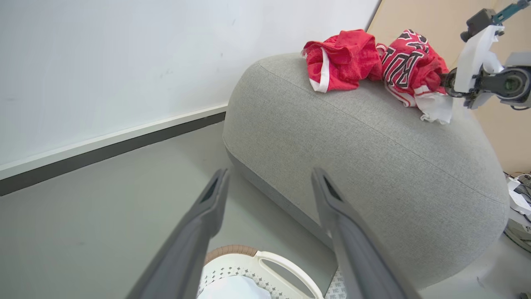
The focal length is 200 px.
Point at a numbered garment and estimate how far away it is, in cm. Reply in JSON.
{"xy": [408, 66], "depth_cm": 32.4}
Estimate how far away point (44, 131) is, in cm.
38.1
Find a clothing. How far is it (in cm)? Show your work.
Position in the image: (344, 58)
Edge pixels: (308, 71), (377, 51)
Span in the image = √((377 - 308)² + (71 - 51)²) = 72 px
Real span ≈ 12.3 cm
Depth = focal length × real span / span in the image = 200 × 12.3 / 72 = 34.2 cm
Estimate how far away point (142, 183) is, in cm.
49.3
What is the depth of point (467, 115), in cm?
38.1
